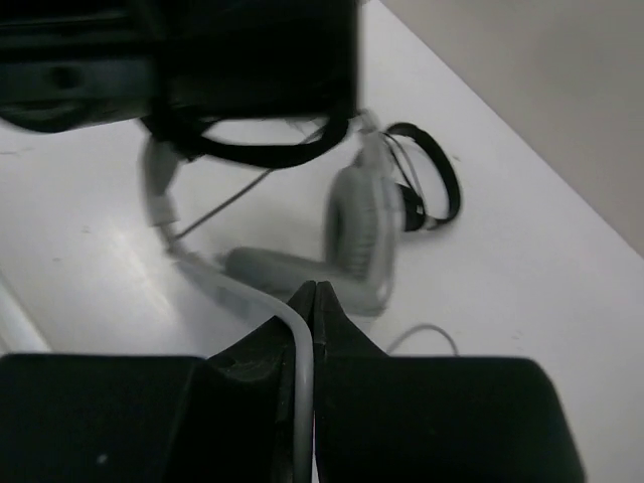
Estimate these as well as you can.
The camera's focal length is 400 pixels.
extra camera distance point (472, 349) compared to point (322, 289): 14 inches
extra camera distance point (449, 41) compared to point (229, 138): 6 inches
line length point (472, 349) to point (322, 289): 16 inches
